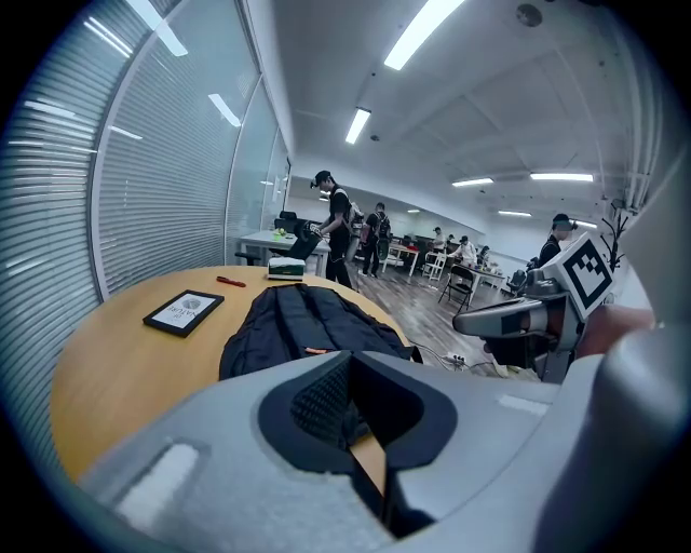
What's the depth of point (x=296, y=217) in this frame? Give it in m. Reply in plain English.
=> I'd estimate 3.18m.
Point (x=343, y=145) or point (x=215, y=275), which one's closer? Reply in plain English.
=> Point (x=215, y=275) is closest.
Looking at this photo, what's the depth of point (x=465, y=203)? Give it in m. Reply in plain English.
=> It's 4.69m away.
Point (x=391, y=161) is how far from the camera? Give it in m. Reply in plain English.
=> Roughly 4.02m.
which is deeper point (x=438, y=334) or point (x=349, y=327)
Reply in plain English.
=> Point (x=438, y=334) sits farther back.
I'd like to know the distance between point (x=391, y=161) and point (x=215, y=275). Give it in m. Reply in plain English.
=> ~5.02m
